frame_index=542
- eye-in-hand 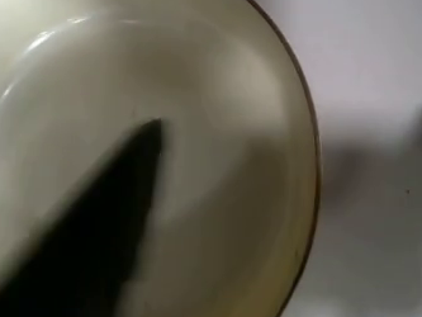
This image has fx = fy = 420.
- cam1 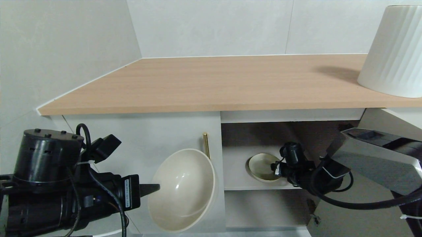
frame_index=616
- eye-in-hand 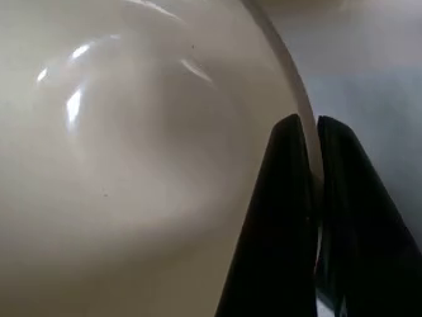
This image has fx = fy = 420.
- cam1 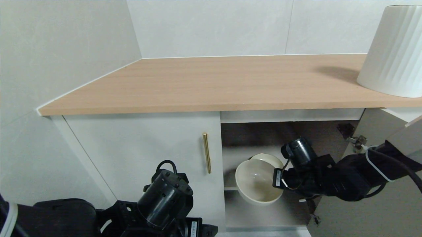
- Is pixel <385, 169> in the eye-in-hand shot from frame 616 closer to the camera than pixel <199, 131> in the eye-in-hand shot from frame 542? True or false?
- false
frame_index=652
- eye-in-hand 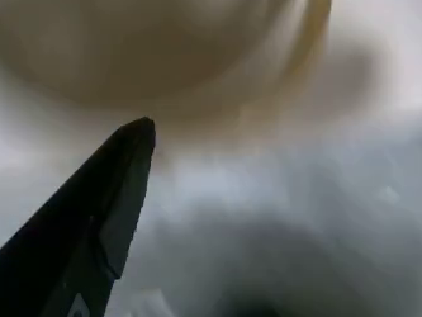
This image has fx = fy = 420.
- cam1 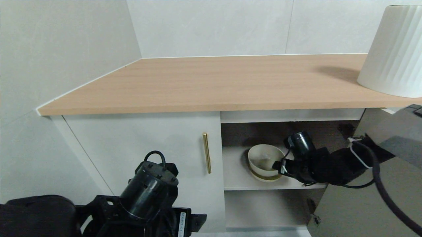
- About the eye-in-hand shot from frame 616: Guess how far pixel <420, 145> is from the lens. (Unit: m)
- 0.573 meters
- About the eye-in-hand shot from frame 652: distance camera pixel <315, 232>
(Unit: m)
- 0.626 meters
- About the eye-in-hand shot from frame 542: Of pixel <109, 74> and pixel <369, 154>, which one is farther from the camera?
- pixel <109, 74>
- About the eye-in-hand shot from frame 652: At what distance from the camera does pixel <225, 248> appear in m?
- 0.674 meters
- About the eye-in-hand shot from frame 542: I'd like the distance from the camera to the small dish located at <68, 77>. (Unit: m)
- 0.174 meters
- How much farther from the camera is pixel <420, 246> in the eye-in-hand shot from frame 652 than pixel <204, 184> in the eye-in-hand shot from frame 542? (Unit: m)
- 0.419 meters
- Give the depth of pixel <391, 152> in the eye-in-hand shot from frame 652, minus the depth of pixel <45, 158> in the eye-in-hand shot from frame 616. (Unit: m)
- 0.397 meters
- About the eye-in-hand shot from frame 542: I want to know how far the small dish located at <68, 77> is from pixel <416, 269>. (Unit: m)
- 0.148 meters
